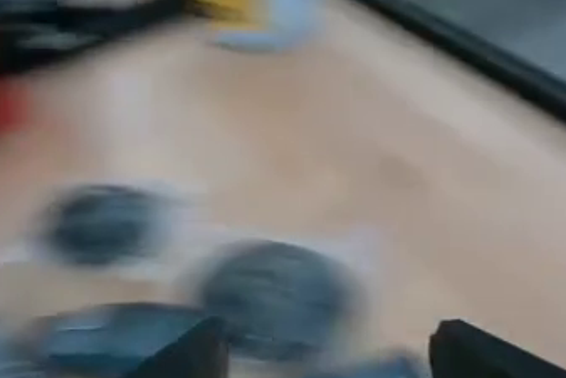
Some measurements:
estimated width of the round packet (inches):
3.3
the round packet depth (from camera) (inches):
11.9
